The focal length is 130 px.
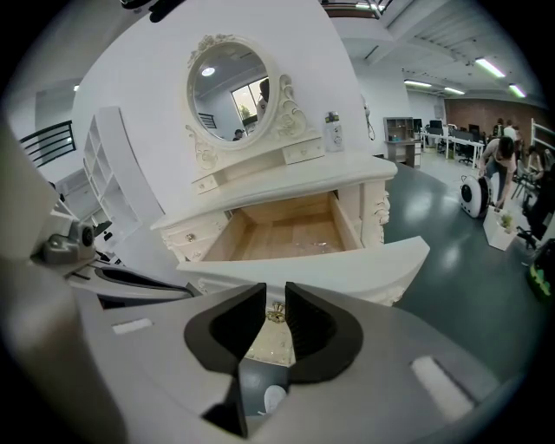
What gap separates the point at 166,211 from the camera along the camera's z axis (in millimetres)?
1038

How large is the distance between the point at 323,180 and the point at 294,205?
0.157 m

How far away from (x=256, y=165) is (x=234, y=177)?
0.496ft

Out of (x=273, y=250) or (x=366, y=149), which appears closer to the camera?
(x=273, y=250)

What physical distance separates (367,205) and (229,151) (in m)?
0.698

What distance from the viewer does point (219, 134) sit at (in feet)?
2.074

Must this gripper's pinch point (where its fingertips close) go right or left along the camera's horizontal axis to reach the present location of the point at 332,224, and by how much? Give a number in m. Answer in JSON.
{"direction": "right", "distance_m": 0.164}

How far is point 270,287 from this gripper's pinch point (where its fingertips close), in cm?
3.1

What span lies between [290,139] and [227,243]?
0.553 metres

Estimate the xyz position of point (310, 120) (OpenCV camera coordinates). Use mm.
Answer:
(164, -467, 520)

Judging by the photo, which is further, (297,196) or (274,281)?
(297,196)

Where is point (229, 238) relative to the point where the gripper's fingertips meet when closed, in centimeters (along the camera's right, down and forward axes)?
(-12.7, -0.2, 25.8)

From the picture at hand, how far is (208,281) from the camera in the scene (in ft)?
0.546

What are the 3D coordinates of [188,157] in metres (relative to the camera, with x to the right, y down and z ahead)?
(-0.557, -0.402, 0.701)

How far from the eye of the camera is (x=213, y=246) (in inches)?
11.85

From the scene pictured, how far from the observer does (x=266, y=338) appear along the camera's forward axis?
0.316m

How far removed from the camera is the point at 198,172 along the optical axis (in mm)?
744

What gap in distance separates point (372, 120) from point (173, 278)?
15.942 feet

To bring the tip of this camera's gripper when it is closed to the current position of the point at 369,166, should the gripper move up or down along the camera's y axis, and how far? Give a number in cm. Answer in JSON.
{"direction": "up", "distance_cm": 17.8}

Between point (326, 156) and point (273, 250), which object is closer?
point (273, 250)

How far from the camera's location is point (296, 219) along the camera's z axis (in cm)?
41.9

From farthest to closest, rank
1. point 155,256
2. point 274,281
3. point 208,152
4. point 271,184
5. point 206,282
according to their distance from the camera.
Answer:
point 155,256 → point 208,152 → point 271,184 → point 206,282 → point 274,281

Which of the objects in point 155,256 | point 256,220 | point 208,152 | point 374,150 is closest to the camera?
point 256,220

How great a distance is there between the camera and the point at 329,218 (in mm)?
370

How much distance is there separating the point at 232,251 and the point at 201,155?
652 millimetres

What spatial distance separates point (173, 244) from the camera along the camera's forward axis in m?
0.531

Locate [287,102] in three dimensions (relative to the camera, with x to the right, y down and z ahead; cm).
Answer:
(5.3, -54.2, 48.4)
